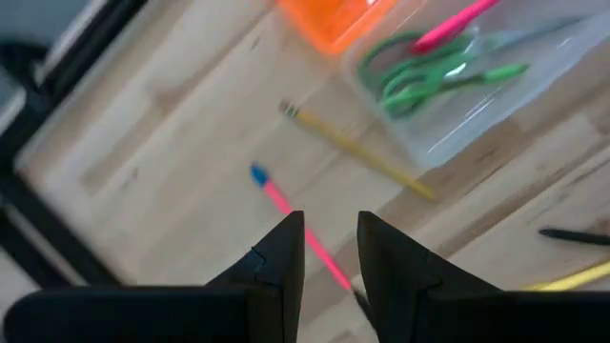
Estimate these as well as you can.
> Would a coin placed midway between the orange lid @ [334, 22] and the pink pen @ [448, 30] be on the right of the pink pen @ [448, 30] in the photo?
A. no
B. yes
A
> Looking through the camera, which side of the orange lid @ [334, 22] does the pink pen @ [448, 30] sit on, left or right?
A. right
B. left
A
